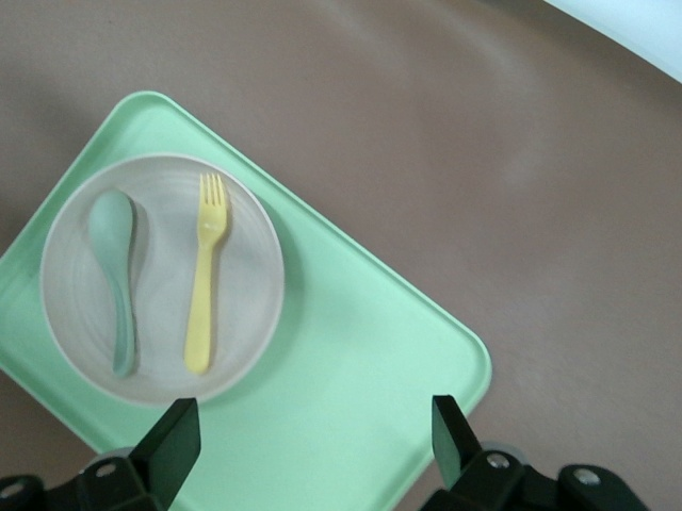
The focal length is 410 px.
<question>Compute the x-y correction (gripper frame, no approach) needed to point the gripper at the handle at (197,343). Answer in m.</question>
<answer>The in-plane displacement from the gripper axis to the handle at (197,343) amounts to 0.105 m to the left and 0.029 m down.</answer>
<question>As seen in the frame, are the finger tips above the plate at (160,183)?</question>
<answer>No.</answer>
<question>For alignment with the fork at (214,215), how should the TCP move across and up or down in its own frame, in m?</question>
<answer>To center the fork at (214,215) on the tool axis, the gripper moves 0.090 m to the left and 0.073 m up.</answer>
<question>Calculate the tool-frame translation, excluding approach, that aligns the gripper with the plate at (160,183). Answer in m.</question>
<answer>Aligning the claw with the plate at (160,183) in gripper coordinates takes 0.136 m to the left and 0.099 m up.</answer>
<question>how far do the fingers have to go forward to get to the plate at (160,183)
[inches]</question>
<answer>7.2 in from the fingertips.</answer>
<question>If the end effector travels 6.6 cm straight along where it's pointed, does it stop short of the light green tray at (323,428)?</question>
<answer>yes</answer>
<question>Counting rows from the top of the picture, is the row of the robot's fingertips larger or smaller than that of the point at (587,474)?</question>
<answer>The row number is smaller for the robot's fingertips.</answer>
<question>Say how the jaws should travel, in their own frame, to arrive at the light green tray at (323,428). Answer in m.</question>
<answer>Shift 0.004 m to the left, 0.095 m down and 0.153 m forward.</answer>
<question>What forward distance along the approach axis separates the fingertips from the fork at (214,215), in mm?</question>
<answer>Something like 173 mm.</answer>
